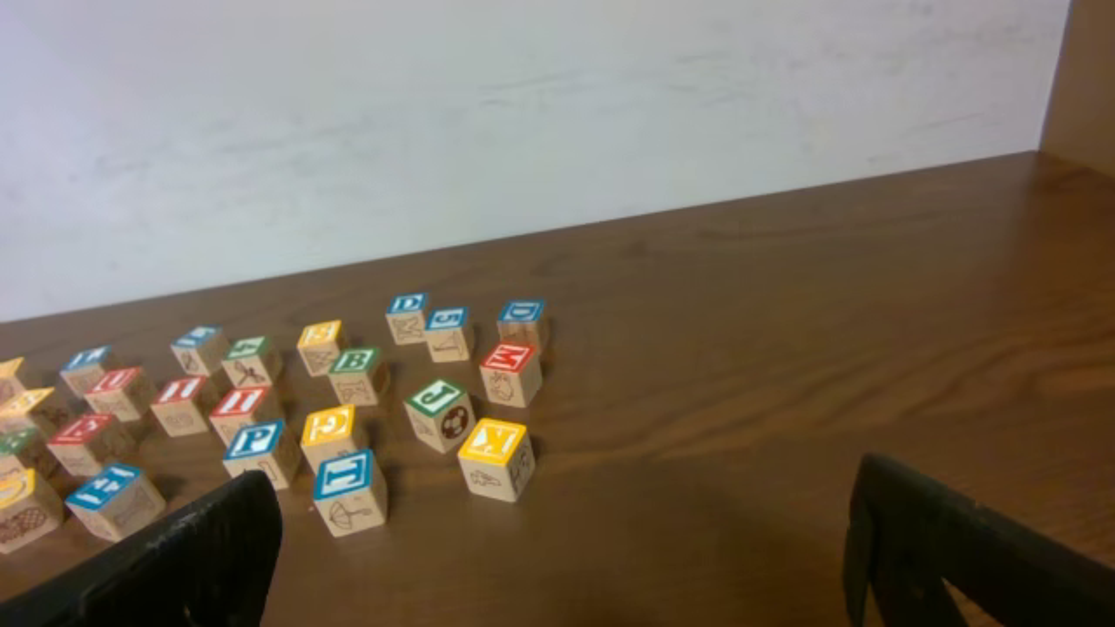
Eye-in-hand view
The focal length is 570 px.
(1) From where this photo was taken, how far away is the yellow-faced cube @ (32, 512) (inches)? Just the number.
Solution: 13.1
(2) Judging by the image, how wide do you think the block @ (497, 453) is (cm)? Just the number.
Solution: 4.2
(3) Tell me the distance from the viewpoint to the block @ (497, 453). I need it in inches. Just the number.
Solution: 11.8
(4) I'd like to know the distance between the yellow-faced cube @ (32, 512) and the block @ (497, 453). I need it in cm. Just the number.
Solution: 28.5
